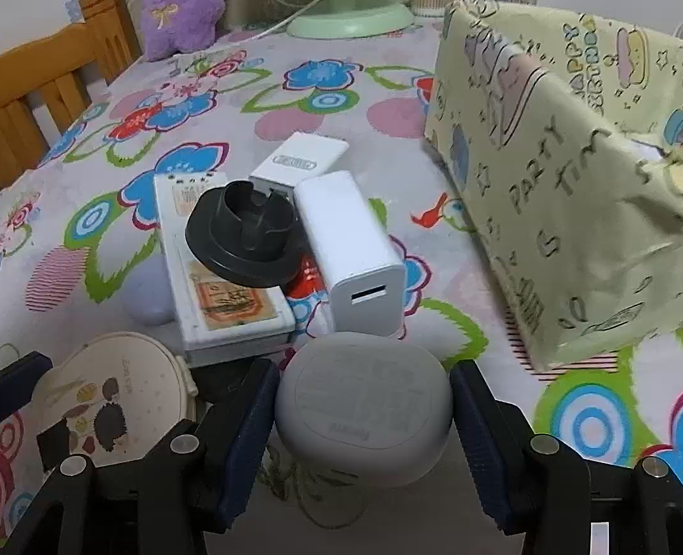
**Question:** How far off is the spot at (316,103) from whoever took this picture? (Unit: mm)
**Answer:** It's 295 mm away.

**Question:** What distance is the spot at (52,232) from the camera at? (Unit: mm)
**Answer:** I'd estimate 237 mm.

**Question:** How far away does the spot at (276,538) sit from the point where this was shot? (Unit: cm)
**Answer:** Depth: 11.2 cm.

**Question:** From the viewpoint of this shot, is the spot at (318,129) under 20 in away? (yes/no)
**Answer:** yes

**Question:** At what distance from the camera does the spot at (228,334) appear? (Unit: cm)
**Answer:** 13.6 cm or so.

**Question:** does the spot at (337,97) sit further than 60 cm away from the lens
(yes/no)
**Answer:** no

